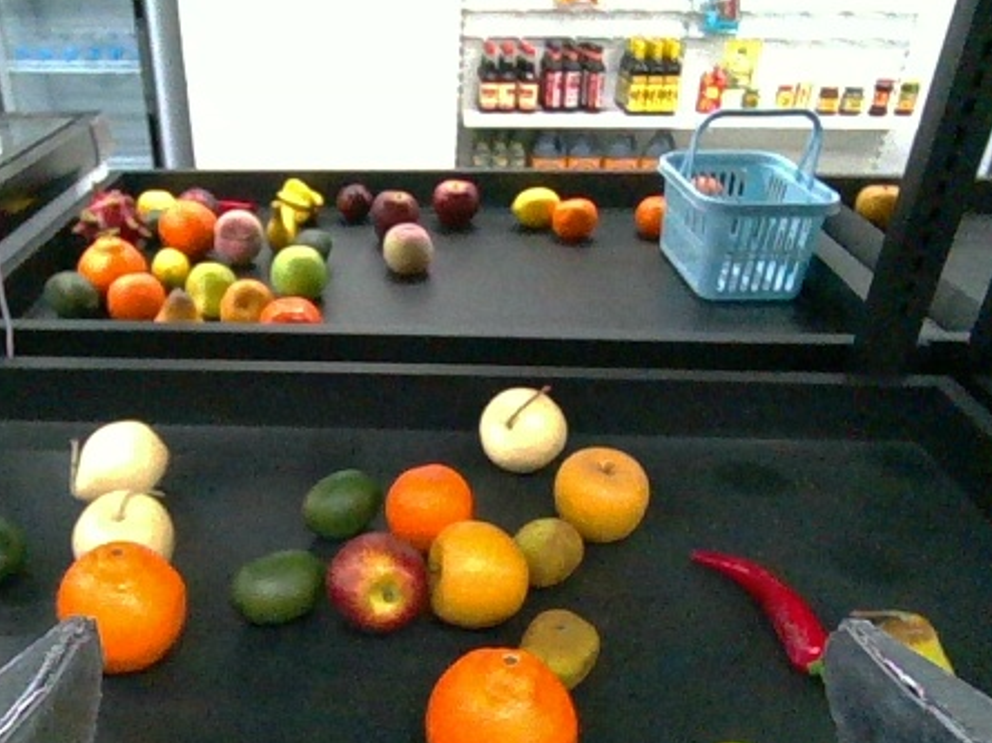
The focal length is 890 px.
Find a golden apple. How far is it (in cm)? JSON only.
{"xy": [603, 494], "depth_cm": 78.5}
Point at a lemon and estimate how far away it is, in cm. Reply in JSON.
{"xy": [478, 570], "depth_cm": 68.7}
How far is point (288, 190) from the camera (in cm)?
161.5
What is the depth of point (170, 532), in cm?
75.6
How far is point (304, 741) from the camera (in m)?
0.619
